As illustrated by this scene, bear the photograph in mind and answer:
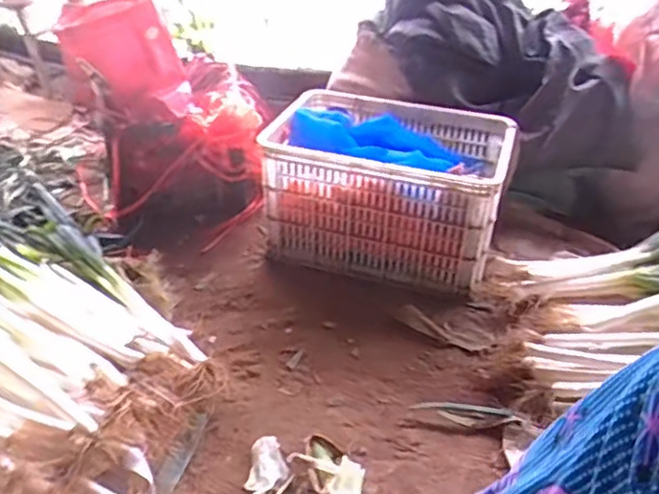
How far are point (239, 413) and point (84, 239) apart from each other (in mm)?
610

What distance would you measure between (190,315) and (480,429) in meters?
0.61

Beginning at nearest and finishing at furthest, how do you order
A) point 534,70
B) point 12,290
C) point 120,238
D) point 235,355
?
point 12,290 → point 235,355 → point 534,70 → point 120,238

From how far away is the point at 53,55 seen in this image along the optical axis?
1.97m

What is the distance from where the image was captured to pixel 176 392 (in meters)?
1.02

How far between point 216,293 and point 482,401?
0.59m

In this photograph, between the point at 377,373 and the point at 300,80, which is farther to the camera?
the point at 300,80

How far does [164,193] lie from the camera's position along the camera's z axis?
1.49 meters

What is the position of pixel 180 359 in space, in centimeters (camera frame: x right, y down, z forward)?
(-27.5, 20.8, 112.2)

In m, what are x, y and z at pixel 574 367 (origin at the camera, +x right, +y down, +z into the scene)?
(0.443, 0.218, 1.087)

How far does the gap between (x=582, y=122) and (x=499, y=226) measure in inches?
11.39

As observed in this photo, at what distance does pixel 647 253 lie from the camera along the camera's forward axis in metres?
1.30

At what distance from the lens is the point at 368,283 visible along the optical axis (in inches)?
53.52

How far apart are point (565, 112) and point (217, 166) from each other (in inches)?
31.07

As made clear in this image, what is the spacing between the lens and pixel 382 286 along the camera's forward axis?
1356mm

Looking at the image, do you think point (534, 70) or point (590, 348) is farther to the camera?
point (534, 70)

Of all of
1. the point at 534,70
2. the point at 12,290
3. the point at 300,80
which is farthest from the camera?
the point at 300,80

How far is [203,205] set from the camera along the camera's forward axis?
1.53 meters

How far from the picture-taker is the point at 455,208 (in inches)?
46.76

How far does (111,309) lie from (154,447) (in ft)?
1.19

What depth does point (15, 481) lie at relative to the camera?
81.2cm

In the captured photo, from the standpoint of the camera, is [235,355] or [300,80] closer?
[235,355]

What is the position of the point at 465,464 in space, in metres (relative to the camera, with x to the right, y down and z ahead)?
(0.229, 0.366, 1.010)
